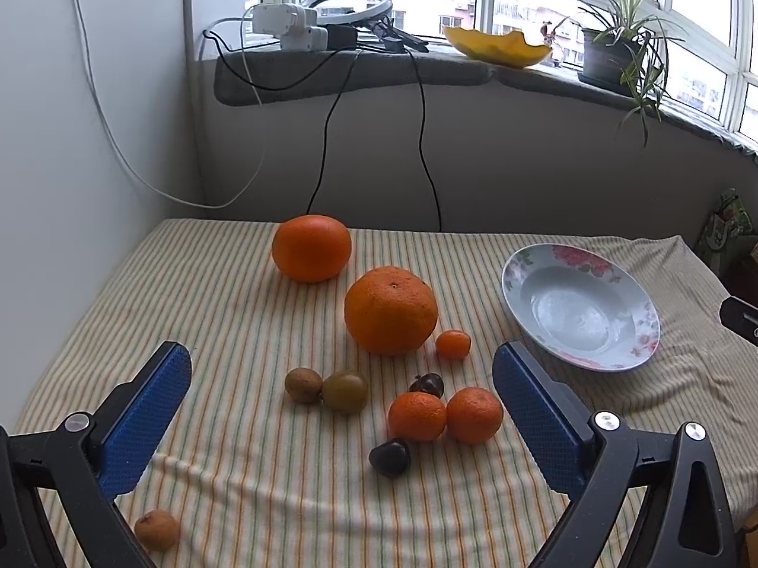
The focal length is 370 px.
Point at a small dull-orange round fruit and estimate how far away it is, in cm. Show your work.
Location: (311, 248)
Edges: (271, 249), (351, 249)
Size in the image = 351 - 271 = 80 px
Actual size ≈ 7.5 cm
Depth = focal length * actual size / size in the image = 370 * 7.5 / 80 = 34.7 cm
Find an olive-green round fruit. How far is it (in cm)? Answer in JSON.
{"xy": [344, 389], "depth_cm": 22.7}
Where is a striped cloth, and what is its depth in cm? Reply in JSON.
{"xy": [284, 513], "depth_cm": 16.7}
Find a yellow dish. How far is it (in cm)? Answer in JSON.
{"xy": [509, 50], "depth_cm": 46.6}
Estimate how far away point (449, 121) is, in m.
0.53
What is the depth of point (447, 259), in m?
0.39
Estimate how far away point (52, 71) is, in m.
0.23
